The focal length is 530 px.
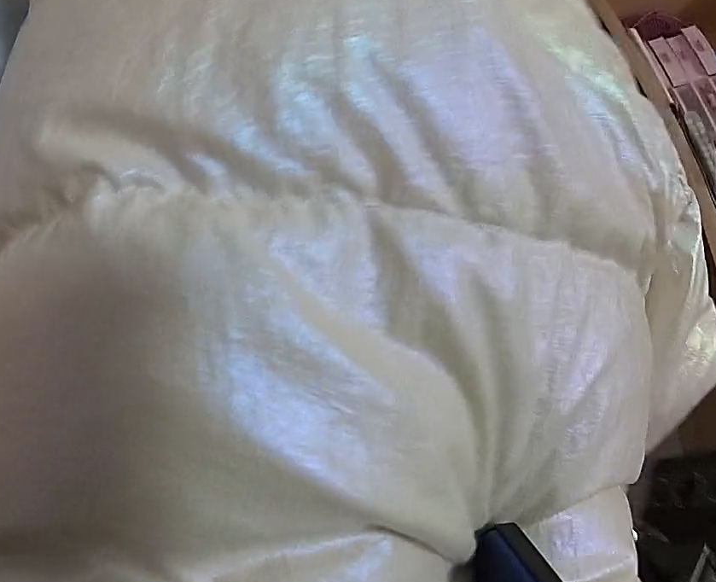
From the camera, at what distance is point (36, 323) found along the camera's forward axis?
0.069 meters

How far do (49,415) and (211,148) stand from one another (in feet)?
0.156

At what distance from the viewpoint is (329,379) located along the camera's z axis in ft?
0.247

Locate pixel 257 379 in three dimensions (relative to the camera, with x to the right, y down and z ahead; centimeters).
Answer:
(-1.4, 1.2, 7.0)

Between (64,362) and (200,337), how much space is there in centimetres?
2.1

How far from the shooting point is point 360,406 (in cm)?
7.7

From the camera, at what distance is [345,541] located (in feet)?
0.241

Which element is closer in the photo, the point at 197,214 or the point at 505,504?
the point at 197,214

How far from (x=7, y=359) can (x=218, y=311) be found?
3.6 centimetres

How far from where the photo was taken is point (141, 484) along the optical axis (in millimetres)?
63

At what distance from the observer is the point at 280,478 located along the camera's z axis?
69 mm

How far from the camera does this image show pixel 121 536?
6.2 centimetres

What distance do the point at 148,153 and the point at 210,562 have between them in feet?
0.206

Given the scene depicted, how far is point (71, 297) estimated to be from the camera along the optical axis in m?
0.068

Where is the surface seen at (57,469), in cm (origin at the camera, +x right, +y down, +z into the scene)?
(-4.3, 2.5, 6.3)

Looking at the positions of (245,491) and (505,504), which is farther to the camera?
(505,504)

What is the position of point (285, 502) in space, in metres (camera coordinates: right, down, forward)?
(-0.010, 0.030, 0.069)

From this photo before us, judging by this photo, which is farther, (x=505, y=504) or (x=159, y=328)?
(x=505, y=504)

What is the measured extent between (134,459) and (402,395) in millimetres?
42

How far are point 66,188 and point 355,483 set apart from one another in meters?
0.066

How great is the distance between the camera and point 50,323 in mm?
68
